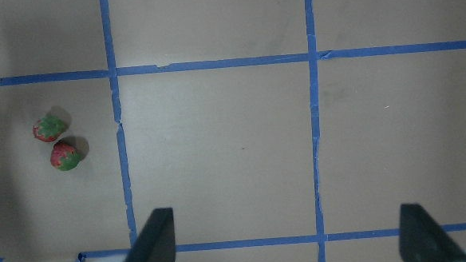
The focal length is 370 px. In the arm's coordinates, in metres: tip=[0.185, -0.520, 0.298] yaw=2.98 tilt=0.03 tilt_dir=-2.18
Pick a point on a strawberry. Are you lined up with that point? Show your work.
Strawberry: pixel (49, 127)
Going straight down, the gripper lands at: (266, 108)
Error right in the image ≈ -0.257 m
Error up in the image ≈ -0.012 m
Image right, in the arm's axes = (cos(yaw), sin(yaw)) = (cos(2.98), sin(2.98)) = (-0.987, 0.161)
Image up, in the arm's axes = (-sin(yaw), cos(yaw)) = (-0.161, -0.987)
Move = error right * image right + error up * image up = -0.257 * (-0.987, 0.161) + (-0.012) * (-0.161, -0.987) = (0.256, -0.030) m
Target = tip + move = (0.185, -0.520) + (0.256, -0.030) = (0.441, -0.550) m
Distance to move = sqrt(0.256^2 + (-0.030)^2) = 0.258 m
Lined up (within 0.02 m)? 0.258 >= 0.02, so no
